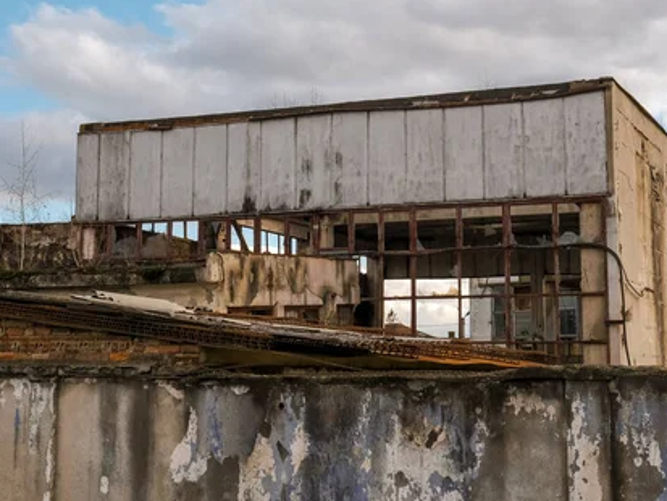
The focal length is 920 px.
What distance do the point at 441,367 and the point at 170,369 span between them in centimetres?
188

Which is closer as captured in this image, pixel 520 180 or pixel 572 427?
pixel 572 427

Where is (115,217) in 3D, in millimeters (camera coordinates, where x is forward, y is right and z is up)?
(19232, -4572, 694)

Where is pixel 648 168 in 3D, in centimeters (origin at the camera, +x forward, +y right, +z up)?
(1813, 623, 161)

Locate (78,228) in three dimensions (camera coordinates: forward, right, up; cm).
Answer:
(1926, -536, 46)

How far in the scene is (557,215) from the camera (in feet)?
53.6

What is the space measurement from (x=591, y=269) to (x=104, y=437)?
1132cm

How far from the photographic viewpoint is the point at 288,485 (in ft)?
19.5

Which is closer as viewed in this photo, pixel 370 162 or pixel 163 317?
pixel 163 317

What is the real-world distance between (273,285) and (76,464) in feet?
24.5

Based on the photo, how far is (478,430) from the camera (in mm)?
5535

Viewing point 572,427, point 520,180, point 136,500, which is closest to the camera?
point 572,427

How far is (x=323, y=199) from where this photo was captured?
17.9 m

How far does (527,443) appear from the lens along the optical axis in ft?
17.8

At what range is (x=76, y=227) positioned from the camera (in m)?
19.3

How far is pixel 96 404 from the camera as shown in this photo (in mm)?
6487

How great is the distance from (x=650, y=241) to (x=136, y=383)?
13.8 m

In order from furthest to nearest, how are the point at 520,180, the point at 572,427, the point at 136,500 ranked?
the point at 520,180
the point at 136,500
the point at 572,427

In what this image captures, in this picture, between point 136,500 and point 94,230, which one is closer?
point 136,500

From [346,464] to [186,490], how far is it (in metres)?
1.15

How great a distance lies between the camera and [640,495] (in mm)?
5173

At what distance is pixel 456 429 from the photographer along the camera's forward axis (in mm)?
5586

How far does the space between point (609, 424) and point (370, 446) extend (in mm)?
1467
